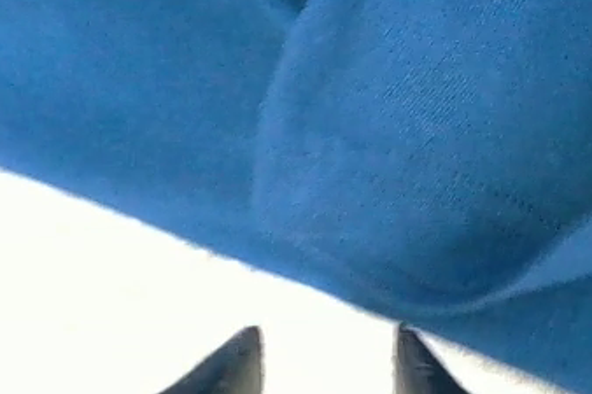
Determine how far the end effector tips are from the blue cloth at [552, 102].
(1) 68 millimeters (2) 143 millimeters
1
